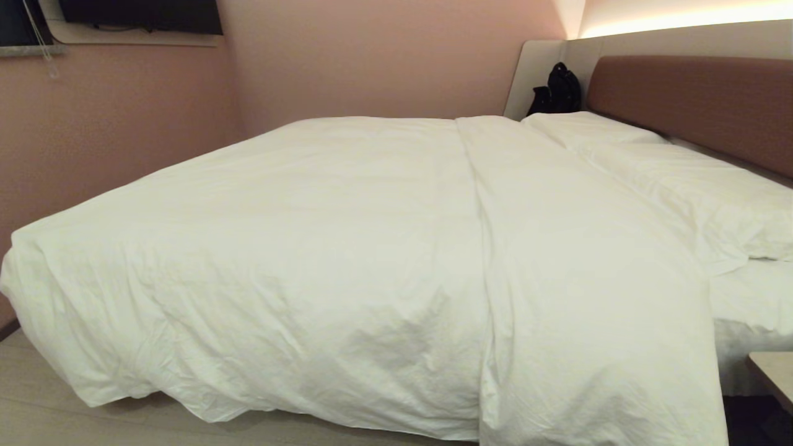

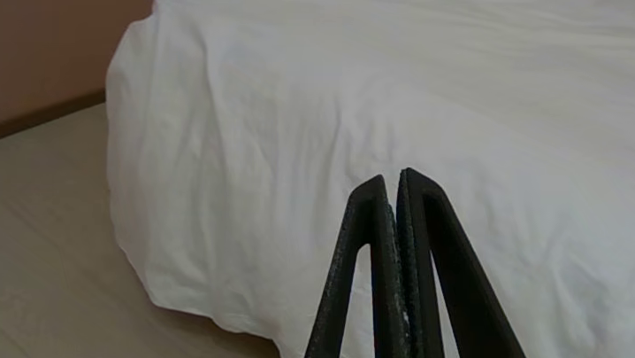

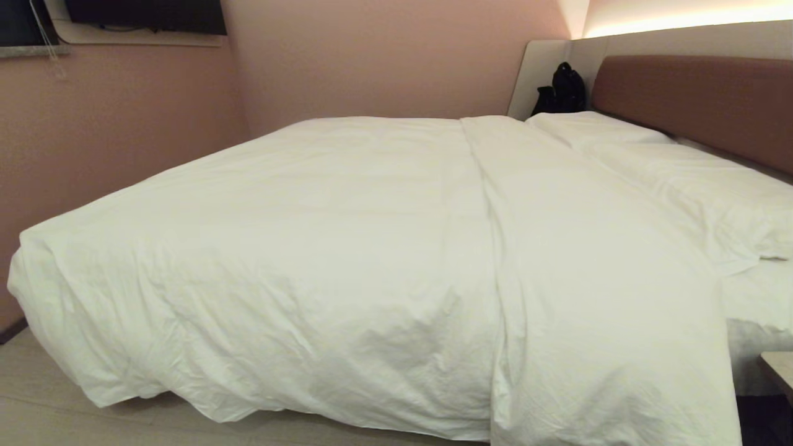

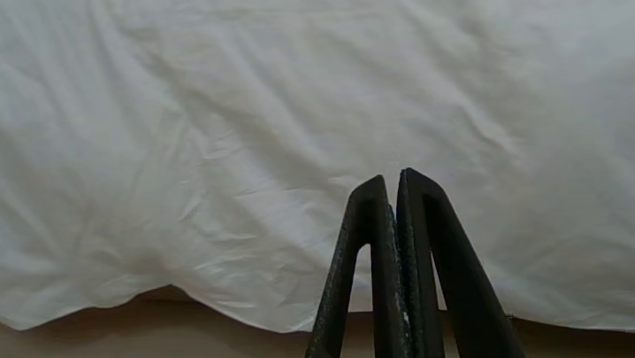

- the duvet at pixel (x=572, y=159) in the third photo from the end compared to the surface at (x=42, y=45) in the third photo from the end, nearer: the duvet at pixel (x=572, y=159) in the third photo from the end
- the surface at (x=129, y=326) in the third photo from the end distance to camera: 113 cm
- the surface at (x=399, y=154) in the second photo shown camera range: 73 cm
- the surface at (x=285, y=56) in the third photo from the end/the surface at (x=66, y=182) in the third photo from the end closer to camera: the surface at (x=285, y=56) in the third photo from the end
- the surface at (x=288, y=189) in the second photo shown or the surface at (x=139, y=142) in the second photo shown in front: the surface at (x=288, y=189) in the second photo shown
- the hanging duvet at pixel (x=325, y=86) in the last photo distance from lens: 57 cm
